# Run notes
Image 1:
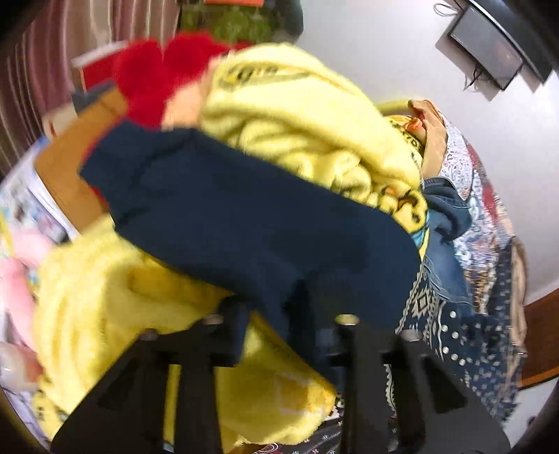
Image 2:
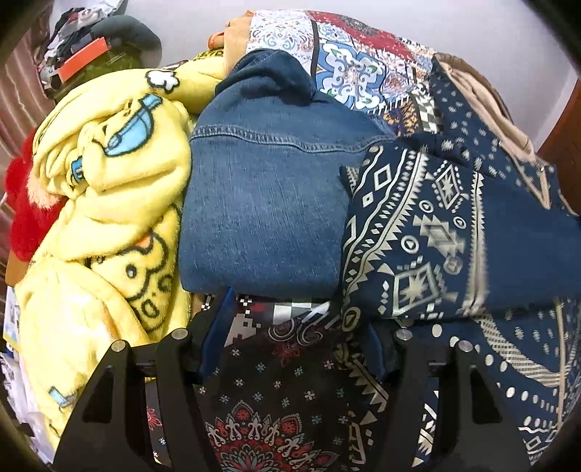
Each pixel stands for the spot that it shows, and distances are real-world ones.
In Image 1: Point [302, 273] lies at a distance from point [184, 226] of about 7 centimeters.
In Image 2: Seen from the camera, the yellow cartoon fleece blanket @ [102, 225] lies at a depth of 12 centimeters.
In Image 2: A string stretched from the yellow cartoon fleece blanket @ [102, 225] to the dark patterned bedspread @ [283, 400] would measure 17 centimeters.
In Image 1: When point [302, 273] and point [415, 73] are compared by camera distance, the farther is point [415, 73].
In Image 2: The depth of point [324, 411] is 9 centimeters.
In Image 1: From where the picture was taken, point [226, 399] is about 8 centimeters away.
